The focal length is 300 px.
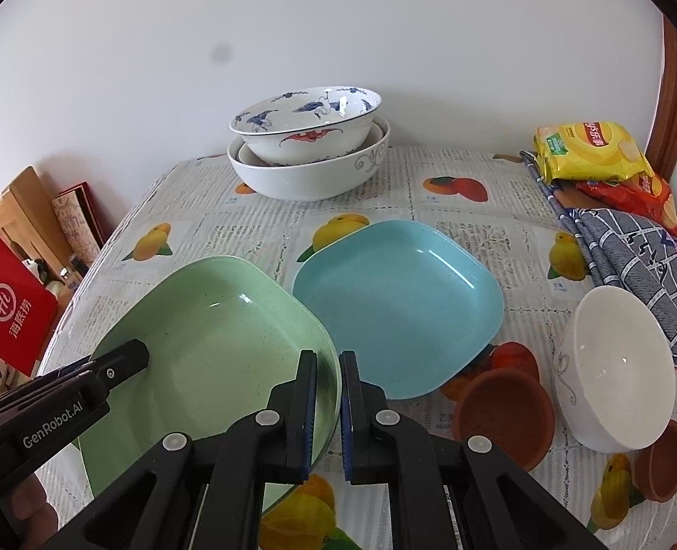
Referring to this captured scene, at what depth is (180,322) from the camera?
15.4 centimetres

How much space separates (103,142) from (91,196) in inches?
6.88

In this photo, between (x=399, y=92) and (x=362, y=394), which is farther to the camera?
(x=399, y=92)

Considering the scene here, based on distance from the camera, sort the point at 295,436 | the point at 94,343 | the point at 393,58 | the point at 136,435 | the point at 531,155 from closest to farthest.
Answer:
the point at 295,436 → the point at 136,435 → the point at 94,343 → the point at 393,58 → the point at 531,155

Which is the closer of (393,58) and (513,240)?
(513,240)

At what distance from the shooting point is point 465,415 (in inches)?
5.95

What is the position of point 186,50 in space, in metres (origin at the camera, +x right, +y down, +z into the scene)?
(-0.238, -0.363, 0.330)

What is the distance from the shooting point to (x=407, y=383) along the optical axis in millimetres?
186

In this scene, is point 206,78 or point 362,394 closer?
point 362,394

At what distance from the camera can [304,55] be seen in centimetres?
34.5

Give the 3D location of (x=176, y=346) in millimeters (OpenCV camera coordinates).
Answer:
(-91, 40, 147)

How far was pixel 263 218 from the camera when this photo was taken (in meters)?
0.33

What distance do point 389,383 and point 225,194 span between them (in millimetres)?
316

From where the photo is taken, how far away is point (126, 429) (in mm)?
116

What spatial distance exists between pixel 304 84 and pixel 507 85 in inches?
12.22

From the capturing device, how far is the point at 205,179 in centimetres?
41.3

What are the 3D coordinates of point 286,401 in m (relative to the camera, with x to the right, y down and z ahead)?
(-0.016, 0.038, 0.084)

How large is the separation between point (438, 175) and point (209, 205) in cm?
30.1

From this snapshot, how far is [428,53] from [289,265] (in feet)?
1.17

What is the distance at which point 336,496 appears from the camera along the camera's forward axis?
147mm

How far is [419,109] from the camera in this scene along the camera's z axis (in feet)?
1.28

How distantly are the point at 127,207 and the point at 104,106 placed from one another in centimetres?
25.9

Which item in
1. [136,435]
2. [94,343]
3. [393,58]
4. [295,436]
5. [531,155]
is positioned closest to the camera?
[295,436]
